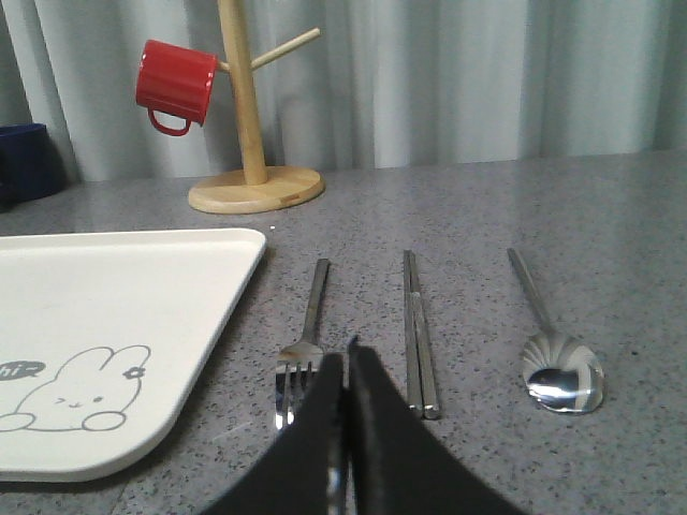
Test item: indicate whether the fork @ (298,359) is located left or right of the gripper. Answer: Left.
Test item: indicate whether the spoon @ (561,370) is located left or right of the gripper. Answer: Right.
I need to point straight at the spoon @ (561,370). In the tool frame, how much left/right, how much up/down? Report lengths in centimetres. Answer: Right 10.2 centimetres; down 7.4 centimetres.
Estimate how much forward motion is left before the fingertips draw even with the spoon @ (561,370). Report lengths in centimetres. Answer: 11.9 centimetres.
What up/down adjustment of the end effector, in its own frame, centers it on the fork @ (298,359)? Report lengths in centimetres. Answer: Down 7.8 centimetres.
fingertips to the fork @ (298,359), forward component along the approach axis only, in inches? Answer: 5.2 inches.
